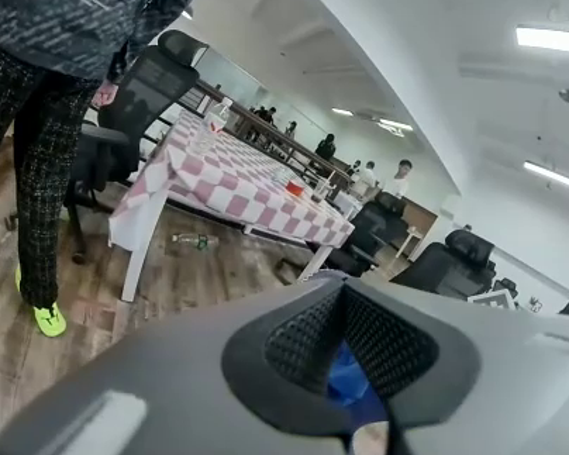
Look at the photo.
Which is more close to camera, pixel (406, 52) or pixel (409, 148)?
(A) pixel (409, 148)
(B) pixel (406, 52)
-> B
Compared with pixel (200, 171), is pixel (328, 227) closer to the camera?
(A) Yes
(B) No
-> B
How far off is pixel (452, 45) from whoever took this picture?
(A) 2.37 meters
(B) 3.38 meters
(C) 4.81 meters
(D) 1.66 meters
-> D
In this picture, how far from the camera is pixel (480, 86)?
(A) 1.03 meters
(B) 1.88 meters
-> B
Where along the depth axis is pixel (378, 231), counting from the camera?
(A) 0.96 meters
(B) 6.21 meters
(C) 1.79 meters
(D) 3.33 meters
-> C
How far is pixel (409, 148) located from pixel (328, 227)?
(A) 5.16 meters
(B) 3.26 meters
-> A
